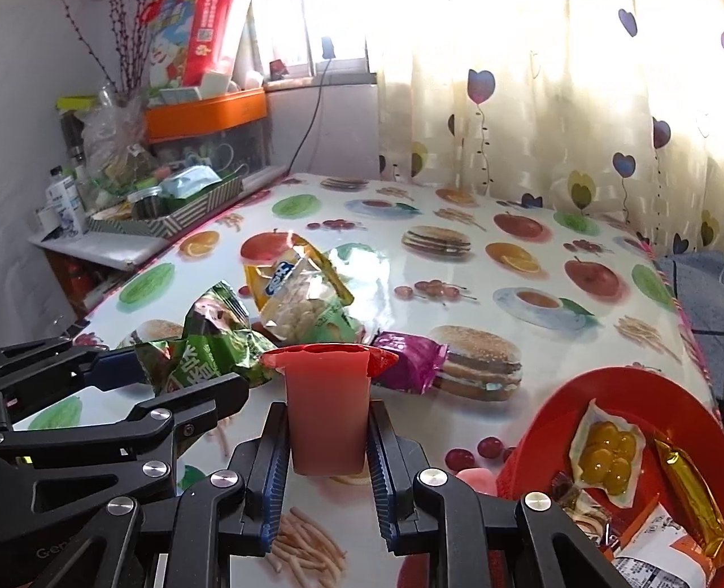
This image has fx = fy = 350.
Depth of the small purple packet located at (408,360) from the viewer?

24.5cm

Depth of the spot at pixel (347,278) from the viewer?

38.9cm

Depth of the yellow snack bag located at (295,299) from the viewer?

24.9cm

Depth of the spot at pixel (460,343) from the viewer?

30.4cm

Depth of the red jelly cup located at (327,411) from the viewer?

10.4cm

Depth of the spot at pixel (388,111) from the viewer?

63.4cm

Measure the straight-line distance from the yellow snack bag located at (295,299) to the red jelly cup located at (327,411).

15.3cm

